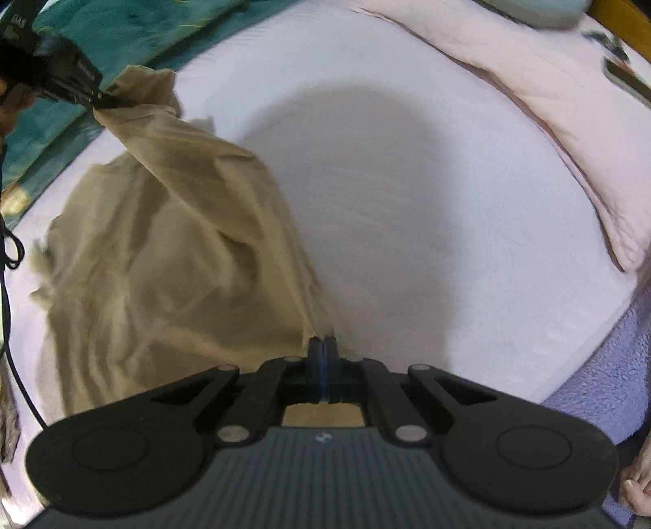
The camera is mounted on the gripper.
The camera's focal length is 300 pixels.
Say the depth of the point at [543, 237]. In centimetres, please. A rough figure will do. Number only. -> 25
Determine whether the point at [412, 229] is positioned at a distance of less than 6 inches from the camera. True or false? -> False.
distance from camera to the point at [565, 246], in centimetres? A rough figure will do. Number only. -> 24
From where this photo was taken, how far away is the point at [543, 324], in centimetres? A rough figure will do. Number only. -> 23
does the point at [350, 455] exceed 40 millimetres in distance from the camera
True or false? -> True.
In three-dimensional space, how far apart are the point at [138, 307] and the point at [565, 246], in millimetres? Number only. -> 449
